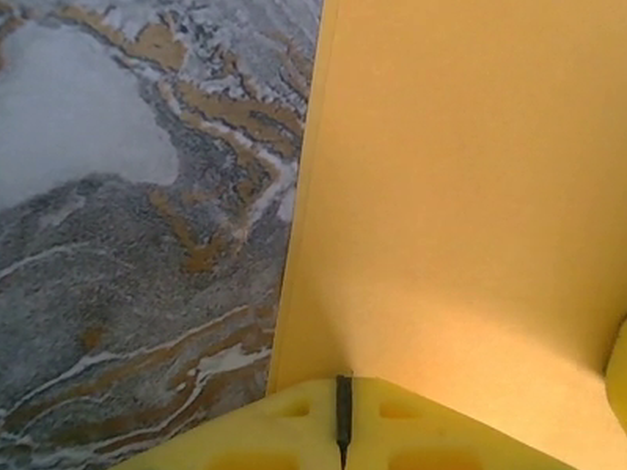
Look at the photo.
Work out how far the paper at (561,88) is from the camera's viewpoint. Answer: Roughly 8.7 centimeters.
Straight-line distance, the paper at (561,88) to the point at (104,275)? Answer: Roughly 6.7 centimeters.
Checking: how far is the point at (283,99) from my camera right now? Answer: Roughly 7.4 centimeters.
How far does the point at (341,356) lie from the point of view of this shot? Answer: Roughly 9.1 centimeters.
